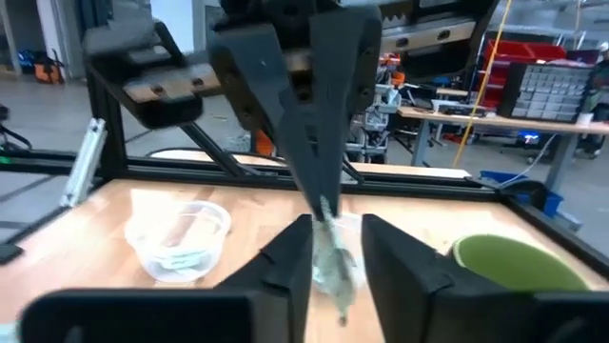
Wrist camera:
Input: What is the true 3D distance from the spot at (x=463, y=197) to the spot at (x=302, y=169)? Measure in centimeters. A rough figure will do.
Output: ~54 cm
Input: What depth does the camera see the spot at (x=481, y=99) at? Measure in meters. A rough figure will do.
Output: About 2.27 m from the camera.
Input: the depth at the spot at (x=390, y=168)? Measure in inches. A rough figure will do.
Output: Roughly 27 in.
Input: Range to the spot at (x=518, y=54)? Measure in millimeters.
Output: The camera is 3696 mm from the spot at (x=518, y=54).
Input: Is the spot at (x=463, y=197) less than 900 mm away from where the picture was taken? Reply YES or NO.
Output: YES
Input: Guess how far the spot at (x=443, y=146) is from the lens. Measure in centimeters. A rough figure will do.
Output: Estimated at 386 cm.
